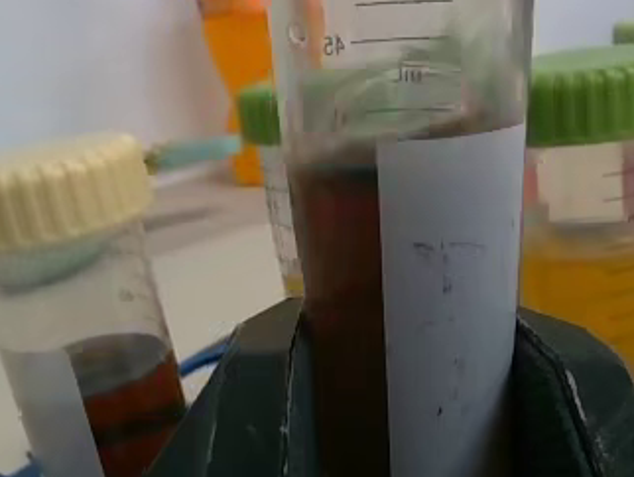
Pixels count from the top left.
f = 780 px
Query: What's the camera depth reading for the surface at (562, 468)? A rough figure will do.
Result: ~69mm
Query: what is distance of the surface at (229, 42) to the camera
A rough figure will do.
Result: ~626mm
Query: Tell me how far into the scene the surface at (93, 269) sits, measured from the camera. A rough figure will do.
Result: ~143mm
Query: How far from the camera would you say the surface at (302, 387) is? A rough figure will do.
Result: ~80mm
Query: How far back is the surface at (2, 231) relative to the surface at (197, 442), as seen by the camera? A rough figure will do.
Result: ~69mm
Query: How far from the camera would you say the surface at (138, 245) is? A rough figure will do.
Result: ~152mm
